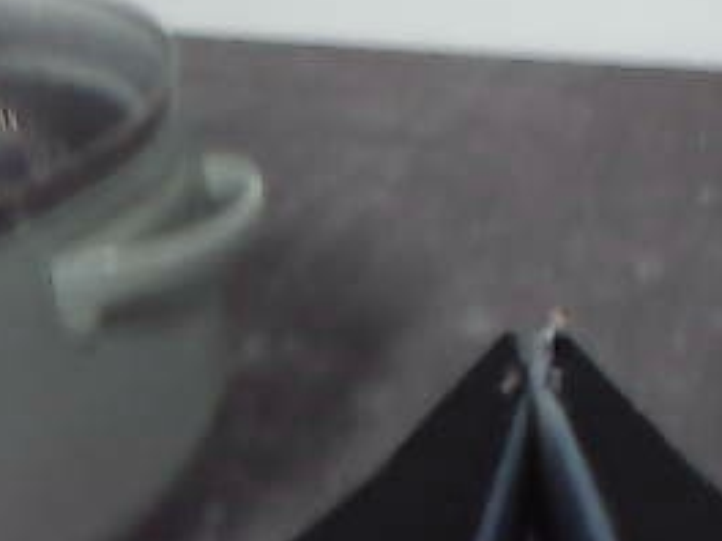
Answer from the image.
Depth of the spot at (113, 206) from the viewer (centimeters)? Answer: 36.1 centimetres
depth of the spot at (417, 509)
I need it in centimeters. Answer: 9.4 centimetres
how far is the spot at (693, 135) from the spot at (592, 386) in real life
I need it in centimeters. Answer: 59.1 centimetres
